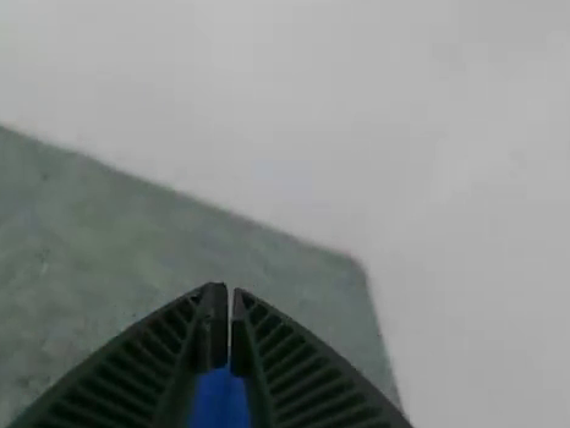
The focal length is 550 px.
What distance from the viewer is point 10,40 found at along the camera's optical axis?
20.11 inches

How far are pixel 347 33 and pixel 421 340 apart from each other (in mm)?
344

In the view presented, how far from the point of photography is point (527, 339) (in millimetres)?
522

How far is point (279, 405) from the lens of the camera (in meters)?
0.092

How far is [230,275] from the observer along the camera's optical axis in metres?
0.599

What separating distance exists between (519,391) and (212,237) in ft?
1.114

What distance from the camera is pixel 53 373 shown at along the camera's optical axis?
16.45 inches

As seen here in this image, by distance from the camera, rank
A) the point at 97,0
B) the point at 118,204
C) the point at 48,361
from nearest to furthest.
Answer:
the point at 48,361 → the point at 97,0 → the point at 118,204

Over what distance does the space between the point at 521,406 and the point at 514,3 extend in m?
0.374

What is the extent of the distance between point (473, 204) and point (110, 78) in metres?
0.419

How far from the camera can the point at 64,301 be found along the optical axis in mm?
459

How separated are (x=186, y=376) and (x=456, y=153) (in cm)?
60.0

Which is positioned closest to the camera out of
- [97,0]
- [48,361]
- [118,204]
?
[48,361]

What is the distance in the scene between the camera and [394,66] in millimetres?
578

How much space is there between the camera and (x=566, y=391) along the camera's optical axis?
476 millimetres

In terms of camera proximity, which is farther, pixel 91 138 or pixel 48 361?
pixel 91 138

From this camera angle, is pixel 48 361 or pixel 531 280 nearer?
pixel 48 361

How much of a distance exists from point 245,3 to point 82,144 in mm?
235

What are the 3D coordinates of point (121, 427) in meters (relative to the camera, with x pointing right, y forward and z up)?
(-0.025, 0.085, -0.033)

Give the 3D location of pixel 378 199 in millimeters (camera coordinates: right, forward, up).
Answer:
(122, 725, 19)

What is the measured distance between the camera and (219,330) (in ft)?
0.397

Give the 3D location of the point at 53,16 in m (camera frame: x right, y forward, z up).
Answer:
(-0.214, 0.501, 0.183)

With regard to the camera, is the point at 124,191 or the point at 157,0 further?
the point at 124,191
